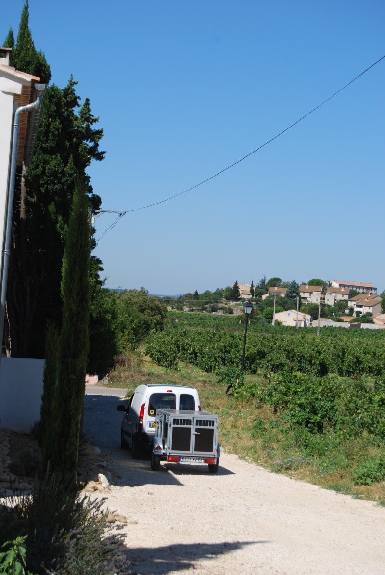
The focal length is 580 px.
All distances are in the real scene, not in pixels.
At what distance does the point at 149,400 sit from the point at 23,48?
356 inches

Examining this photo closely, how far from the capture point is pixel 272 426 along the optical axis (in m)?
16.8

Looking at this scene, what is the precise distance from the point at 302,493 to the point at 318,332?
220ft

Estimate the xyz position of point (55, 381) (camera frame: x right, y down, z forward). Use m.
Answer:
(-2.08, 1.44, 8.86)

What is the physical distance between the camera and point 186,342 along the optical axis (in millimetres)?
42500

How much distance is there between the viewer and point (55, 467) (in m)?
7.23

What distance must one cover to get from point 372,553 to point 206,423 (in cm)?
501

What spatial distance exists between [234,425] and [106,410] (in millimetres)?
6344

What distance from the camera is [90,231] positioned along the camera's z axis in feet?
25.1

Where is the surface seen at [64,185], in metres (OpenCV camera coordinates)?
(-2.97, -2.38, 13.51)

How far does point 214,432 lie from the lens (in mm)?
12125

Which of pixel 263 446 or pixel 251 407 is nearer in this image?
pixel 263 446

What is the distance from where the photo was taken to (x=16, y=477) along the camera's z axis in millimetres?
8414

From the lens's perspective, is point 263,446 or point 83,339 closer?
point 83,339

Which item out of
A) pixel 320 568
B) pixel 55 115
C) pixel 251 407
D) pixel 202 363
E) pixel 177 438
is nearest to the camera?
pixel 320 568

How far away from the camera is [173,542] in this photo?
7152mm

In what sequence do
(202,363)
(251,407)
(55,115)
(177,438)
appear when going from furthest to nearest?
(202,363) → (251,407) → (55,115) → (177,438)

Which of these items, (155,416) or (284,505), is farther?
(155,416)

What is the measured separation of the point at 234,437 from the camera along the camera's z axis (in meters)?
16.8

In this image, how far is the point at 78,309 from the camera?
289 inches

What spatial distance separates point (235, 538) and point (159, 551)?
1305 mm

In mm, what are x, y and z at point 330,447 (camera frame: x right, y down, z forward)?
(3312, 3839, 13984)

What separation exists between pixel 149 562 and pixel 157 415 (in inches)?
249
